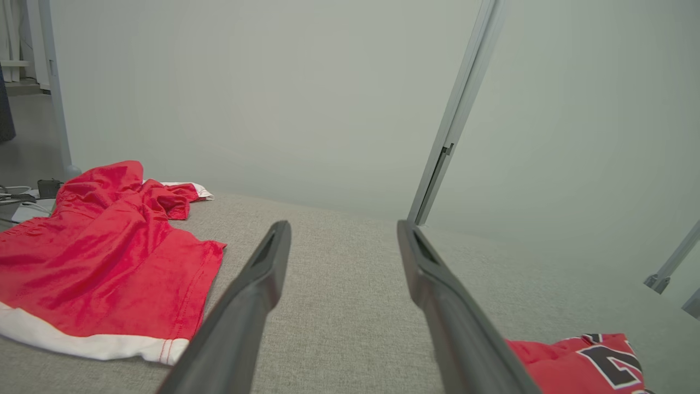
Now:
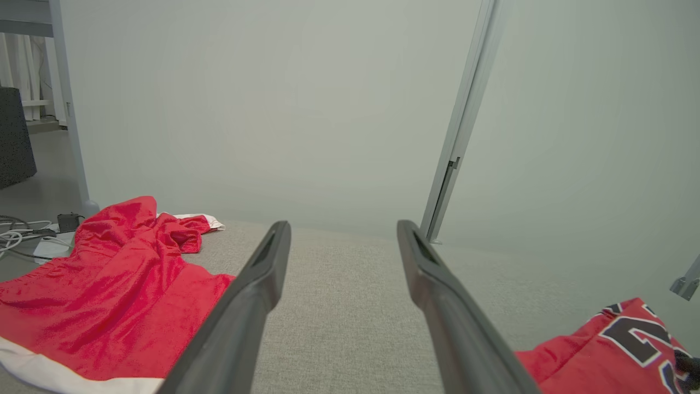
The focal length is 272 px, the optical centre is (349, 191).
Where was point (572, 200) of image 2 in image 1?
[557, 193]
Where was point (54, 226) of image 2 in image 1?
[34, 192]
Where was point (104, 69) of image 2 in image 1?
[91, 27]
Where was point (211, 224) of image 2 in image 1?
[199, 193]
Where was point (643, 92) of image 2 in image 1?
[636, 91]
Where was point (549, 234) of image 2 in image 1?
[533, 225]
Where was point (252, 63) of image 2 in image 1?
[248, 31]
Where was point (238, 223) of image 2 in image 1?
[227, 195]
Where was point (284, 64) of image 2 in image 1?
[282, 35]
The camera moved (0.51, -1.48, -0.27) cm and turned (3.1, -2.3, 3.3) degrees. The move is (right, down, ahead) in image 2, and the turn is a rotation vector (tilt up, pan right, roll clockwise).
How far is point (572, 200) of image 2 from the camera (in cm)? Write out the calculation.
Match in image 1: (557, 193)
Lens distortion: small
Corrected for the turn = (557, 193) rotated by (-3.1, 2.3, -3.3) degrees = (575, 195)
Shift in y = 195 - 200 = -5 px, too small to triangulate
Depth ≈ 80.0 cm
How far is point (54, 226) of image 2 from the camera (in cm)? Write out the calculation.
Match in image 1: (34, 192)
Lens distortion: too large to triangulate
Depth ≈ 94.8 cm
